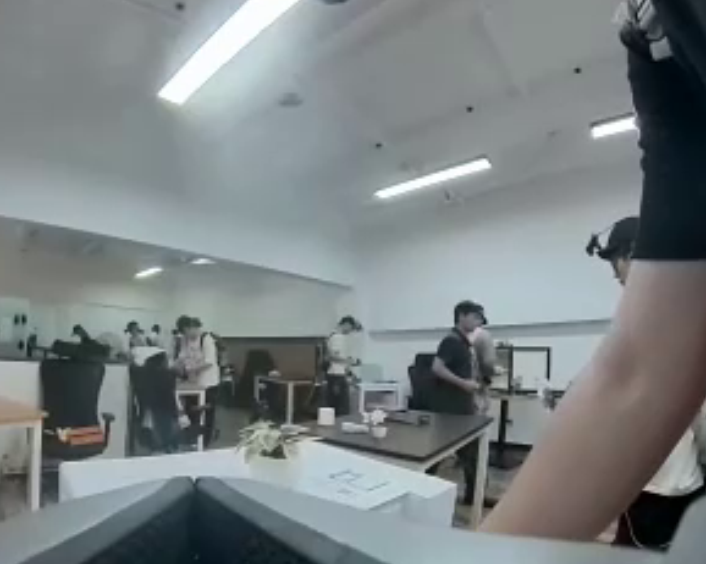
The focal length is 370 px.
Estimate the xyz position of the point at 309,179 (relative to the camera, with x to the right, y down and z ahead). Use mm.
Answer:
(-546, -1398, 5030)

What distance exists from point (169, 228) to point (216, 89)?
147.3 cm

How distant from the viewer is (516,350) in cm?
482.4

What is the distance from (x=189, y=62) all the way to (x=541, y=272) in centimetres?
449.5

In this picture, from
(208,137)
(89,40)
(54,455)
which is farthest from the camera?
(208,137)

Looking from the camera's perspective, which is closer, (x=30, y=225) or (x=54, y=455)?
(x=54, y=455)

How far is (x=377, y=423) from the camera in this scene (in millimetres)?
1929

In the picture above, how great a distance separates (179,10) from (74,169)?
166.9 cm

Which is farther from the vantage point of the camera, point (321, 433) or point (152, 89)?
point (152, 89)

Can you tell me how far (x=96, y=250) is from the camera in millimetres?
6072

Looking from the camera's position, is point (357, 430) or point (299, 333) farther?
point (299, 333)

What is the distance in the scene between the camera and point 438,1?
101.65 inches

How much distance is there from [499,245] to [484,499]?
10.011 feet

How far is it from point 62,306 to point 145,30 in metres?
5.533

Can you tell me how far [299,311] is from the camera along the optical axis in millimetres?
6489

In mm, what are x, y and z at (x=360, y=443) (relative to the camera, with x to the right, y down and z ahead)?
(67, 755, 1733)

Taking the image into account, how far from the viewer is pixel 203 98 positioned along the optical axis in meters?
3.257

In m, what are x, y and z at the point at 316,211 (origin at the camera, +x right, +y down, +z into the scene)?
(-0.508, -1.047, 5.526)

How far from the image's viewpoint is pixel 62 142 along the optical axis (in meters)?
2.502

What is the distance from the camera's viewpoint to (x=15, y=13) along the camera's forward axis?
5.625ft

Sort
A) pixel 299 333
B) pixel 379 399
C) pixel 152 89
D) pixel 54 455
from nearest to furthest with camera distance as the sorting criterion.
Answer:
pixel 54 455 → pixel 152 89 → pixel 379 399 → pixel 299 333

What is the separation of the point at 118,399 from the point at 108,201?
6.104 ft

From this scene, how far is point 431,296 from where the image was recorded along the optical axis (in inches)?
215.29
